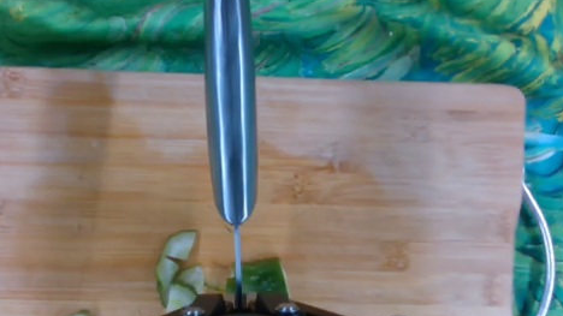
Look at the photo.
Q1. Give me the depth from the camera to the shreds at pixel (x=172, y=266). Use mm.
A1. around 324 mm

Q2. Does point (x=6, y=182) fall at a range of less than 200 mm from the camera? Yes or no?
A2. no

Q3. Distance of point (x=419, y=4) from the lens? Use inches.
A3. around 13.9 in

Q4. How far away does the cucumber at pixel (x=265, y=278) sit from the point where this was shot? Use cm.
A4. around 33.0 cm

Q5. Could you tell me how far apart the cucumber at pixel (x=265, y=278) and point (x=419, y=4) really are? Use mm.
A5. around 198 mm

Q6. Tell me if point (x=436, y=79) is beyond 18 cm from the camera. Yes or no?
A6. yes

